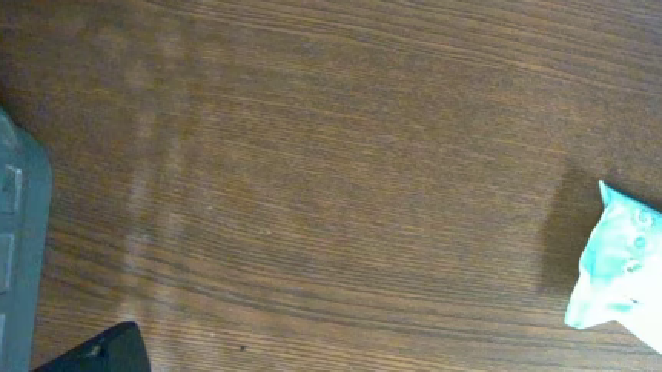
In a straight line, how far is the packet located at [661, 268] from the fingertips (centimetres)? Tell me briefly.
21.9 cm, roughly.
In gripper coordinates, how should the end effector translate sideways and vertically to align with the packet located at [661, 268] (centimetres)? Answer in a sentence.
It's 13.9 cm right and 8.9 cm down.
